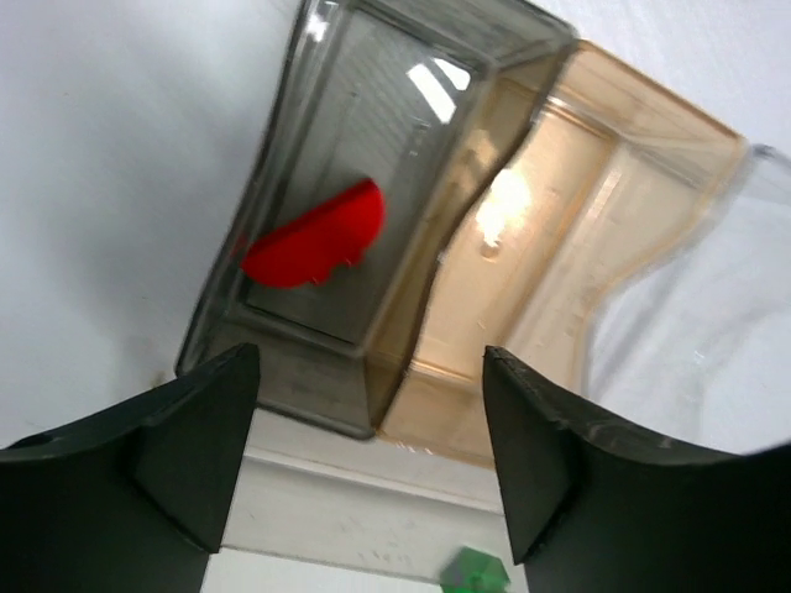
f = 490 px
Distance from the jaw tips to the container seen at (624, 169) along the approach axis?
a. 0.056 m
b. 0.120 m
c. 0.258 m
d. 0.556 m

b

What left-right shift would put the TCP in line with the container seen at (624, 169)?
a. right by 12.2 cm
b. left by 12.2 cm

a

